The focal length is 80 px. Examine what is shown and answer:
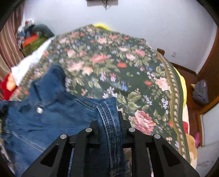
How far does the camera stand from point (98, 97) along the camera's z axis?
177 mm

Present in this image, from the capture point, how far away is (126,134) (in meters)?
0.076

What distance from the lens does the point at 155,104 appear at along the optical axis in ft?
0.587

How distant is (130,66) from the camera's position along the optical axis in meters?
0.233

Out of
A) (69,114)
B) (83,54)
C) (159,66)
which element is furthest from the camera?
(83,54)

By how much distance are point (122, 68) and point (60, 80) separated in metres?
0.161

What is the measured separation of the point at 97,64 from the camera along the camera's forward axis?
0.740 ft

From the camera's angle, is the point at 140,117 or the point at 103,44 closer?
the point at 140,117

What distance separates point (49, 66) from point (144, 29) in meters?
1.239

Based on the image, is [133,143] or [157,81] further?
[157,81]

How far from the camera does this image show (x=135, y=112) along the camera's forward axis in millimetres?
161

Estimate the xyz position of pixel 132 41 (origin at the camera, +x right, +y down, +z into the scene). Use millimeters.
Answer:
(117, -263, 369)

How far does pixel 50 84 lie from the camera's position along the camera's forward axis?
0.164 meters

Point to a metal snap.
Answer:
[39, 110]

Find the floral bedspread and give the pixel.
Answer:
(123, 76)

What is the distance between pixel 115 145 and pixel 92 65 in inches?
8.06

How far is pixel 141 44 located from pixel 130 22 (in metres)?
0.882

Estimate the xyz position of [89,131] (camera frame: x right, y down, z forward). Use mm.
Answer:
(-21, 39, 74)

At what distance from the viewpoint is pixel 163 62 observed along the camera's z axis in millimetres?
276
